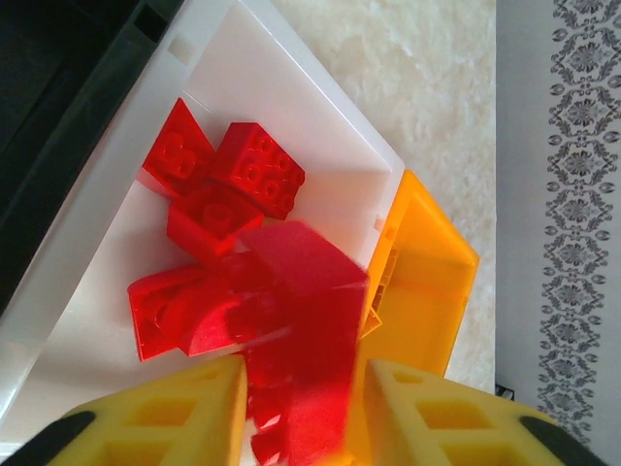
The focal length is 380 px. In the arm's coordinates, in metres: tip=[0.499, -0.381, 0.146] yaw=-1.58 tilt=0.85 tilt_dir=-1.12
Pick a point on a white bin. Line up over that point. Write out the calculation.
White bin: at (291, 87)
Where the gripper would land: (307, 375)
Gap right in the image: about 0.040 m, after correcting for the viewing angle (in raw pixels, the point is left of the landing spot)
Gap up in the image: about 0.085 m
Image right, in the arm's axes = (cos(yaw), sin(yaw)) = (cos(-1.58), sin(-1.58)) = (-0.009, -1.000)
Image up, in the arm's axes = (-sin(yaw), cos(yaw)) = (1.000, -0.009)
Move = gap right * image right + gap up * image up = 0.040 * (-0.009, -1.000) + 0.085 * (1.000, -0.009) = (0.085, -0.041) m
Target = tip + move = (0.499, -0.381) + (0.085, -0.041) = (0.584, -0.422) m
Distance to move = sqrt(0.085^2 + (-0.041)^2) = 0.094 m
Lined up to begin with (within 0.02 m)? 0.094 >= 0.02, so no
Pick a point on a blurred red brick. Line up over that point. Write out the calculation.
Blurred red brick: at (306, 320)
Where the gripper would land: (307, 375)
Gap right in the image: about -0.012 m
Gap up in the image: about 0.020 m
Image right, in the arm's axes = (cos(yaw), sin(yaw)) = (cos(-1.58), sin(-1.58)) = (-0.009, -1.000)
Image up, in the arm's axes = (-sin(yaw), cos(yaw)) = (1.000, -0.009)
Move = gap right * image right + gap up * image up = -0.012 * (-0.009, -1.000) + 0.020 * (1.000, -0.009) = (0.020, 0.012) m
Target = tip + move = (0.499, -0.381) + (0.020, 0.012) = (0.519, -0.369) m
Distance to move = sqrt(0.020^2 + 0.012^2) = 0.023 m
Lined up to begin with (within 0.02 m)? 0.023 >= 0.02, so no
